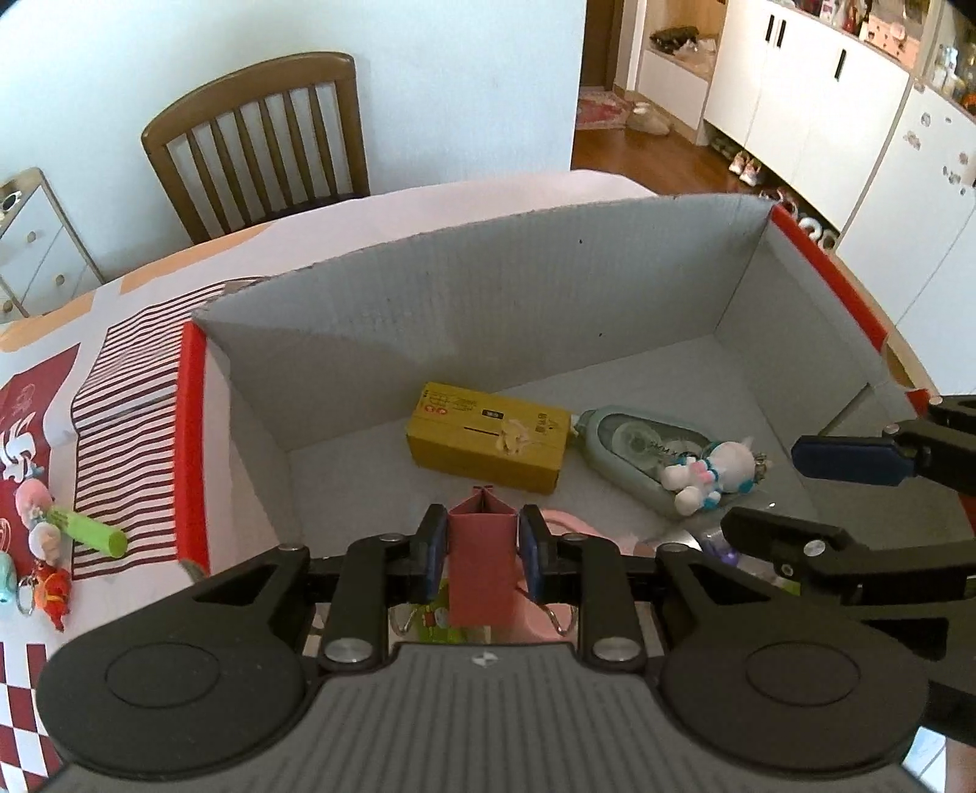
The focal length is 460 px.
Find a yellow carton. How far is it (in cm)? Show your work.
Pixel: (488, 436)
Endpoints: (409, 420), (565, 454)
Size in pixels = sqrt((565 - 409)^2 + (454 - 420)^2) = 160 px
Physical size: about 7.2 cm
Distance = focal length * physical size / size in pixels = 460 * 7.2 / 160 = 20.7 cm
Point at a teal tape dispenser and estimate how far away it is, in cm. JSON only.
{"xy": [634, 439], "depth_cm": 22.2}
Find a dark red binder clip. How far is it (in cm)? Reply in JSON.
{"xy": [482, 567], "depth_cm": 13.2}
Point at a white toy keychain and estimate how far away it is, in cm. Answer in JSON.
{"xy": [710, 479], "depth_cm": 18.7}
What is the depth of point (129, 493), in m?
0.215
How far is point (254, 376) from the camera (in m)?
0.178
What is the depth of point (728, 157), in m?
1.874
